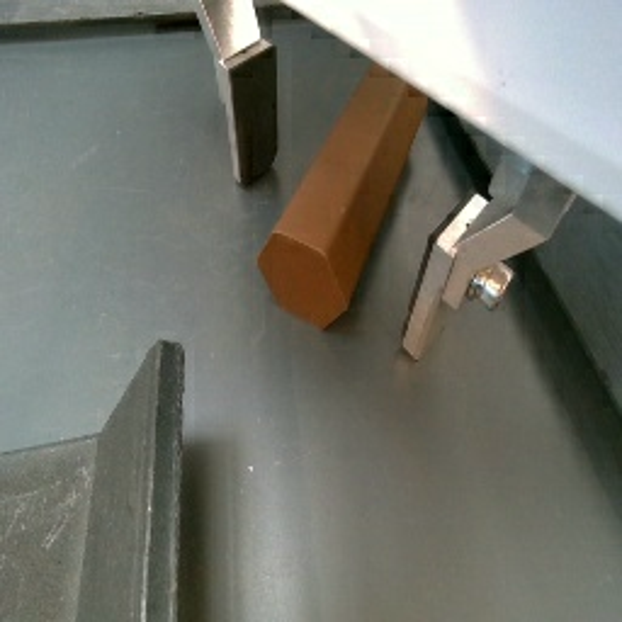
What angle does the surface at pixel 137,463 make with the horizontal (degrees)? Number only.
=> 50
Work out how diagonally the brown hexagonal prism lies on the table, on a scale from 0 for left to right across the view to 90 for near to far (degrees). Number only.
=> 61
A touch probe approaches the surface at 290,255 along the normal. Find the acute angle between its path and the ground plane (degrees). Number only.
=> 2
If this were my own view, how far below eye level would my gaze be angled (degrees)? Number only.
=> 52
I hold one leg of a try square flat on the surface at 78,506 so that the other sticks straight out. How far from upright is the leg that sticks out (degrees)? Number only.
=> 3
